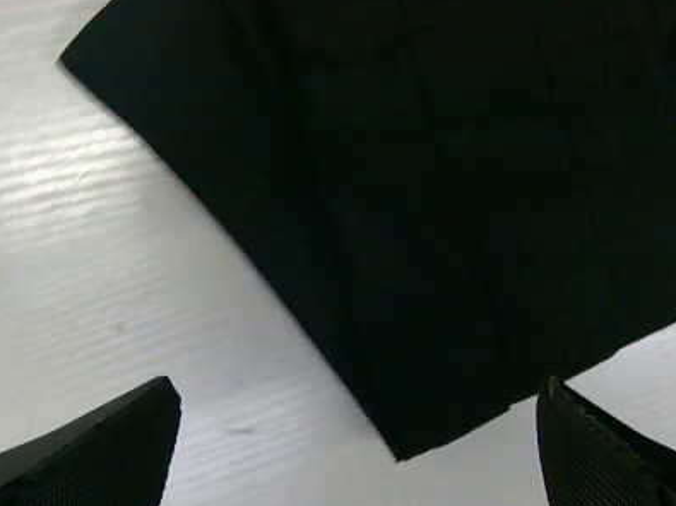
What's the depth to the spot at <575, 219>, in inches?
9.4 inches
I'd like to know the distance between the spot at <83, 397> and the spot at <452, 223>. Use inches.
5.6 inches
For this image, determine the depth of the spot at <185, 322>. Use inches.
9.4 inches
